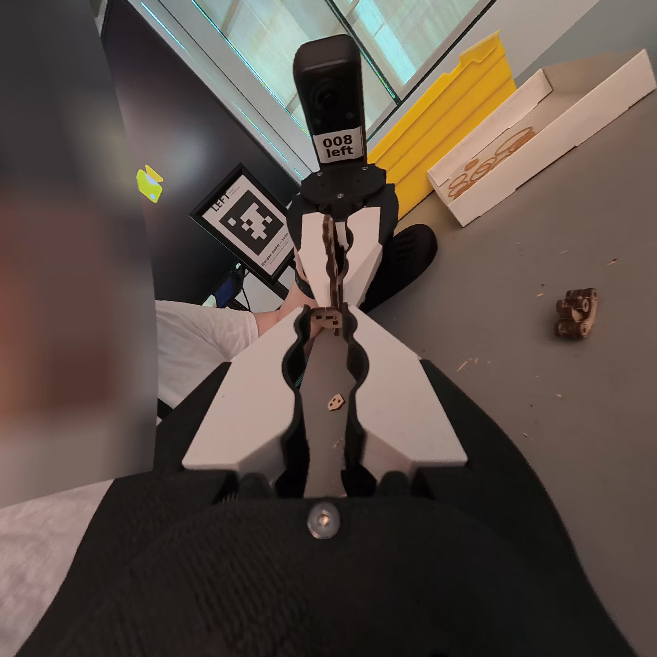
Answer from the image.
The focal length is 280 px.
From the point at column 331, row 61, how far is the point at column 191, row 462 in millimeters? I get 229 millimeters.
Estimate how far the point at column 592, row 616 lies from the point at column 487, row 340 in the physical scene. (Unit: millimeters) They're about 172 millimeters apart.
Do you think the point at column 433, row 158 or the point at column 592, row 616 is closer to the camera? It looks like the point at column 592, row 616 is nearer.
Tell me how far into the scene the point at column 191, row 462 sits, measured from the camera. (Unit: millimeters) The camera is 64 millimeters from the point at column 191, row 462.
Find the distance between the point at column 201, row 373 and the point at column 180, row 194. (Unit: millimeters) Looks like 1503 millimeters.
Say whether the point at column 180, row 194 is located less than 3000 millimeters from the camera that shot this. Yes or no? Yes
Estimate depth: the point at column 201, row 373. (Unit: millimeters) Depth: 400 millimeters.
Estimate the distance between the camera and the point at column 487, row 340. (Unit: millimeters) 195 millimeters.
